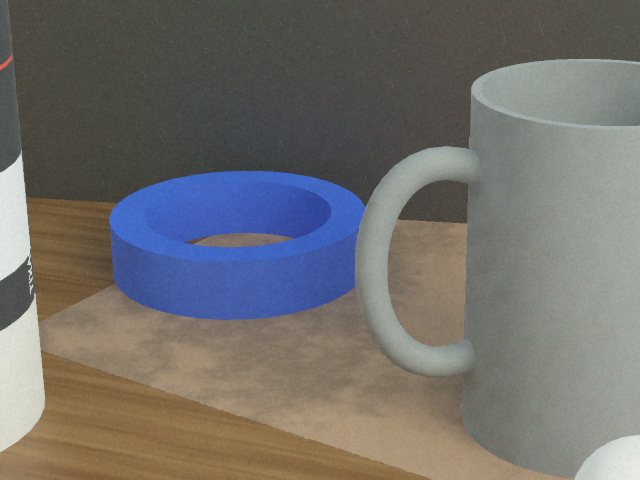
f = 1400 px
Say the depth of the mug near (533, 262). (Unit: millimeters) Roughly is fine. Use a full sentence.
The mug near (533, 262) sits 404 millimeters from the camera.
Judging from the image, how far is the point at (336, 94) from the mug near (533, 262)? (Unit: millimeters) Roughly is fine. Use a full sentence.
Between the point at (336, 94) and the mug near (533, 262), the distance is 226 millimeters.
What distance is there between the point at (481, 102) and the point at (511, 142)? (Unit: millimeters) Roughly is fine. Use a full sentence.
The segment joining the point at (481, 102) and the point at (511, 142) has a length of 18 millimeters.
